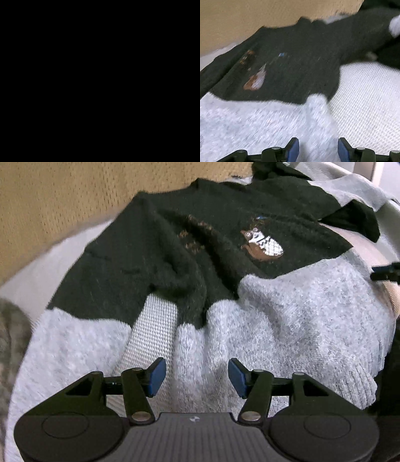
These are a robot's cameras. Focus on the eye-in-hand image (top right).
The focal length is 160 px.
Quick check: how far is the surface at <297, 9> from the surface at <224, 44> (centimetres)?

Best guess: 43 cm.

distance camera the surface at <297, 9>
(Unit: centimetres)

Close to 61 cm.

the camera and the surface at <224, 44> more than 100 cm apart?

Nope

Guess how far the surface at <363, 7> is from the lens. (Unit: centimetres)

About 48 cm.

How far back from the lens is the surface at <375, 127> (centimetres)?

16 cm from the camera.

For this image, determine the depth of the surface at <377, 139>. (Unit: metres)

Roughly 0.15 m from the viewpoint.

